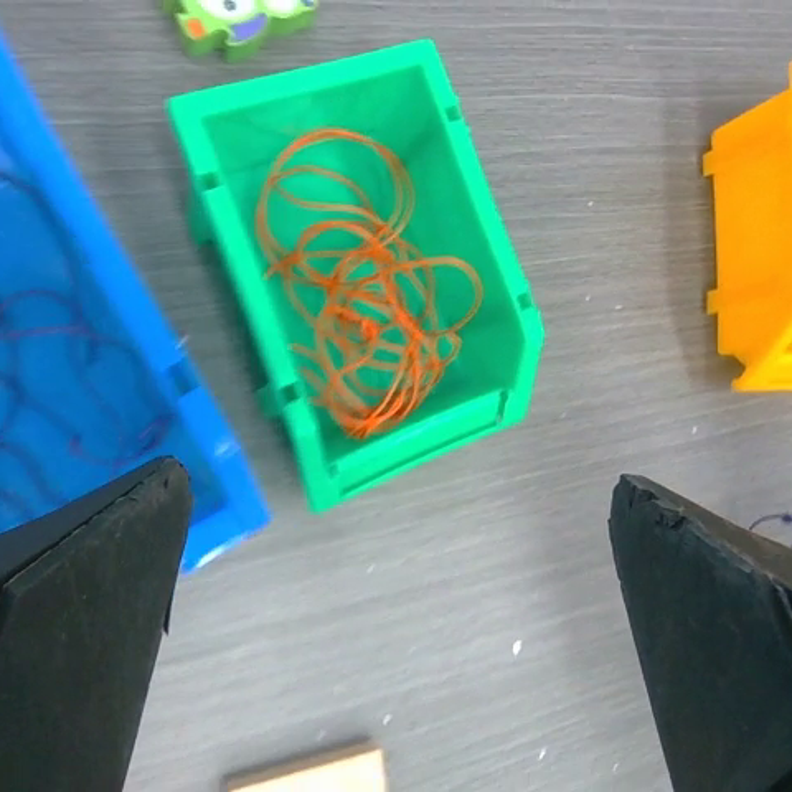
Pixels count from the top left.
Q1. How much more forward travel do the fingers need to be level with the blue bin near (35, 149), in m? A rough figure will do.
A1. 0.13

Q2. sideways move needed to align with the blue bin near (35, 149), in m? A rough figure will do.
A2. left by 0.12

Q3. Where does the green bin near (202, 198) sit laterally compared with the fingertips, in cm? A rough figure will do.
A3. left by 8

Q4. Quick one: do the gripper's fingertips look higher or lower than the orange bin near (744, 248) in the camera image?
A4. lower

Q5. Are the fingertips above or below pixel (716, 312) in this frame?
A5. below

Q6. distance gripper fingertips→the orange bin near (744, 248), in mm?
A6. 360

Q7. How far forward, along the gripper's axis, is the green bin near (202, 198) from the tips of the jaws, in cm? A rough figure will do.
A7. 16

